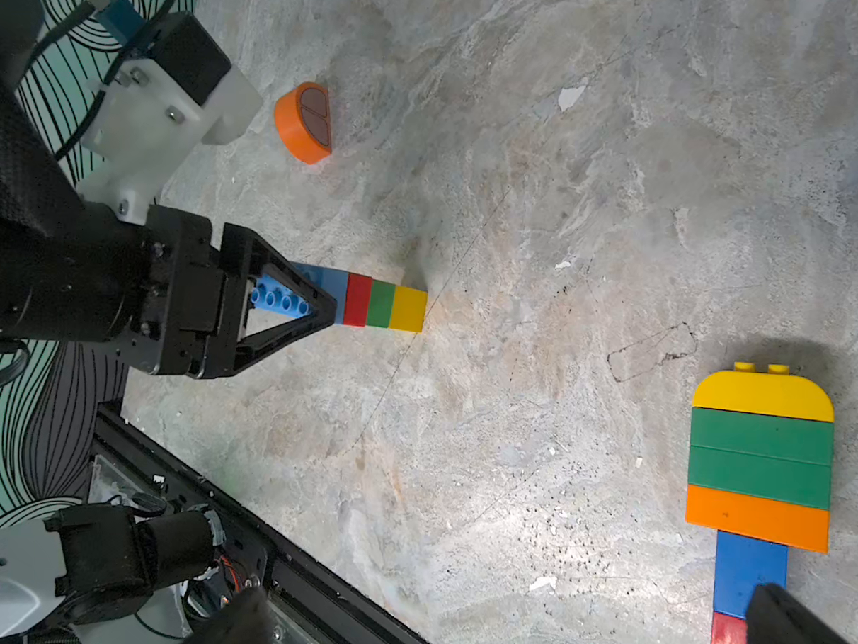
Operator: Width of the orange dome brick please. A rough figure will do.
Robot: 0.05m, roughly.
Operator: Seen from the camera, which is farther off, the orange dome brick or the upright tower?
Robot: The more distant is the orange dome brick.
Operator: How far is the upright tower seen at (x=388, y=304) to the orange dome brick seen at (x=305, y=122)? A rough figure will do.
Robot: About 0.21m.
